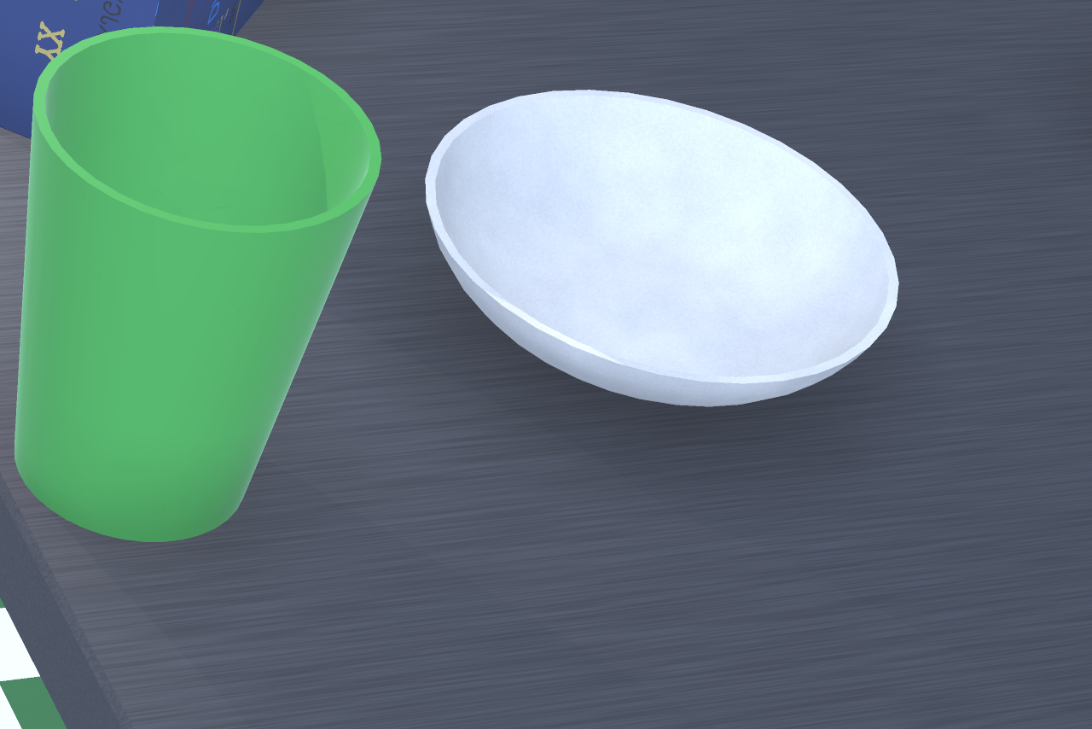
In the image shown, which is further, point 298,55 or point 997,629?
point 298,55

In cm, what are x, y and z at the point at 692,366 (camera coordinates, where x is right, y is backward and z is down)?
(4.3, -131.9, 0.1)

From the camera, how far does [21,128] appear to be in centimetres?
133.7

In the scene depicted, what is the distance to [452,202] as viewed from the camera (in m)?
1.326

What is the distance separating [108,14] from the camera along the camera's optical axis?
1.306 m

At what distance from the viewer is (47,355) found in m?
1.174

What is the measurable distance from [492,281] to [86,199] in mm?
217

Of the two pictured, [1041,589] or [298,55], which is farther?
[298,55]

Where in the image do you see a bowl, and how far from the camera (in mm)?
[659,247], 1365 mm

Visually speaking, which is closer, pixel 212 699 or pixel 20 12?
pixel 212 699

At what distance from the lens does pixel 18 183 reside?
51.94 inches

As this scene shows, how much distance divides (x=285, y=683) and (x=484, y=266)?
19.8 centimetres

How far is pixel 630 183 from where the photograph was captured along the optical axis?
1.373 m

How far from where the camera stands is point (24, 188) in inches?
51.90

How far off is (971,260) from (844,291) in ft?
0.262

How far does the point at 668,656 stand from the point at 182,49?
0.687 feet

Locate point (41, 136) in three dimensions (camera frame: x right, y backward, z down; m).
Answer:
(-0.128, -1.141, -0.058)

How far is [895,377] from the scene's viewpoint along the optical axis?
1.346 m
